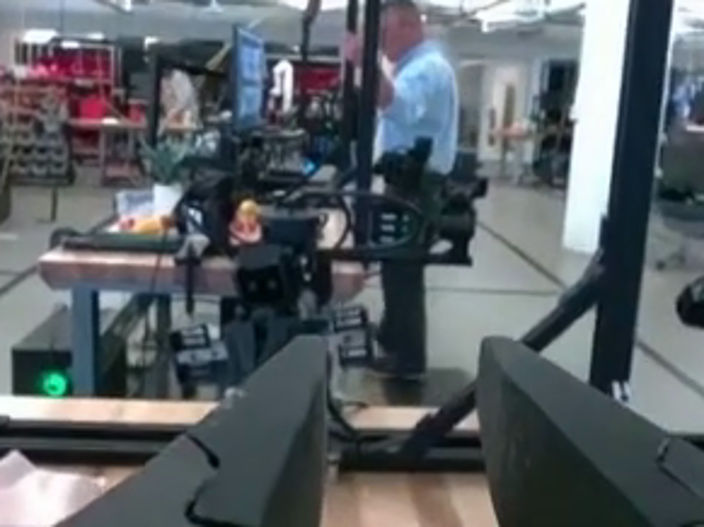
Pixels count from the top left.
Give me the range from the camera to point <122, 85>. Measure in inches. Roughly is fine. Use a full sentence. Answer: Along the camera's viewing axis, point <122, 85> is 228 in out.
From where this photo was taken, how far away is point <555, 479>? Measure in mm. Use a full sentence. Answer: The z-distance from the camera to point <555, 479> is 80 mm.
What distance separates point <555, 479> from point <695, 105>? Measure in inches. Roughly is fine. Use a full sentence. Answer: Going straight from point <555, 479> to point <695, 105> covers 246 in.
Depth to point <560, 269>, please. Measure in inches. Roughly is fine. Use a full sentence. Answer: The range from the camera to point <560, 269> is 199 in.
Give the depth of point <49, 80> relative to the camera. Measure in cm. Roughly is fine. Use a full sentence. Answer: Measured from the camera, point <49, 80> is 571 cm away.
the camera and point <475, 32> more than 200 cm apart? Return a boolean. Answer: true
